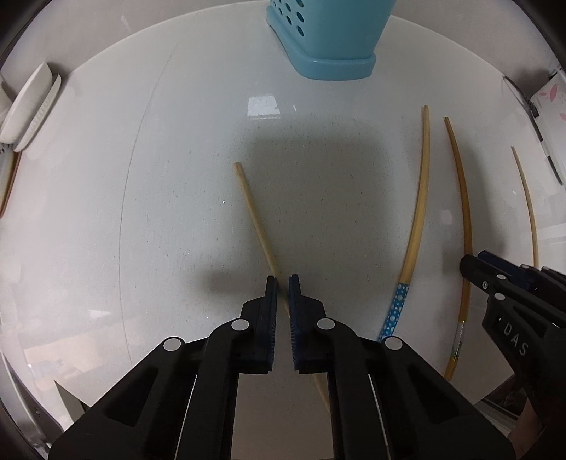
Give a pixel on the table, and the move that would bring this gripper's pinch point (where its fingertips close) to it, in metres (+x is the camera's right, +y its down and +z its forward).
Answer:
(176, 212), offset (-0.072, -0.049, 0.008)

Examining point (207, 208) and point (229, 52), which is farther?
point (229, 52)

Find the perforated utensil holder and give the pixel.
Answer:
(325,38)

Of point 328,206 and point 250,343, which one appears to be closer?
point 250,343

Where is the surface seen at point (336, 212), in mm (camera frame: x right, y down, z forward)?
(36, -13, 137)

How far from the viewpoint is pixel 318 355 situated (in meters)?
0.068

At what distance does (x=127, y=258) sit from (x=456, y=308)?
0.261m

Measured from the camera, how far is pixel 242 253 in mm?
134

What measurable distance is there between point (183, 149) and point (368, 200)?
0.140 m

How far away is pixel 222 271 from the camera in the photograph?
132 mm

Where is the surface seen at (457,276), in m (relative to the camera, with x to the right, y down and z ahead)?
(0.140, 0.035, 0.129)

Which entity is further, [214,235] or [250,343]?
[214,235]

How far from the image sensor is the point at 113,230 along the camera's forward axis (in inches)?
5.42

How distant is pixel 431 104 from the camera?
0.152 m

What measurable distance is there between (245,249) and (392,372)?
0.347ft

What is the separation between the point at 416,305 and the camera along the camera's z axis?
0.416ft

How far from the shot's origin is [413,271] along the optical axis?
0.130 meters

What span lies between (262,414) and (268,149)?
192mm

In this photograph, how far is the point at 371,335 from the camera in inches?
4.92
